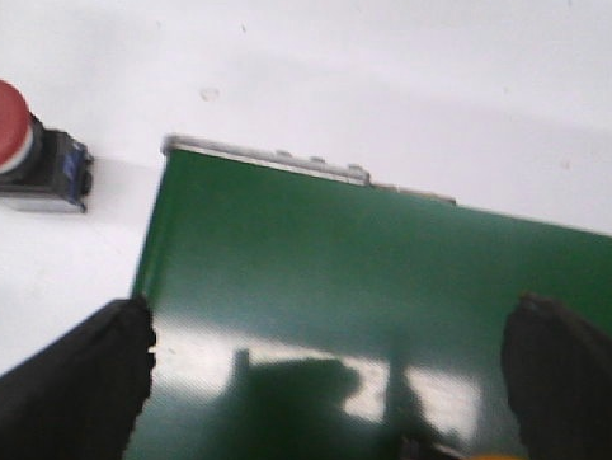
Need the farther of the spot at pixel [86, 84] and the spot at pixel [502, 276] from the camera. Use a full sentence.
Between the spot at pixel [86, 84] and the spot at pixel [502, 276], the object deeper in the scene is the spot at pixel [86, 84].
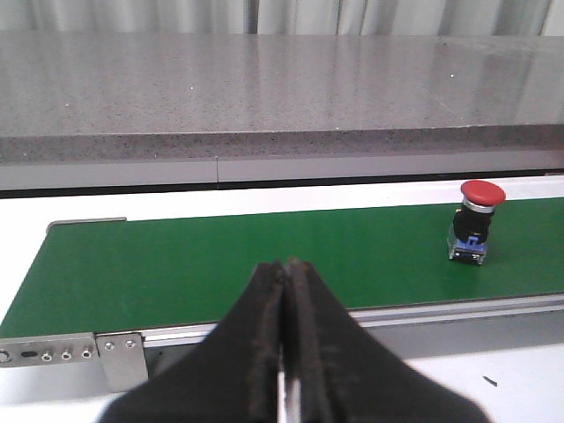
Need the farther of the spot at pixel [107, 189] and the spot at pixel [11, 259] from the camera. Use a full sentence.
Between the spot at pixel [107, 189] and the spot at pixel [11, 259], the object deeper in the scene is the spot at pixel [107, 189].
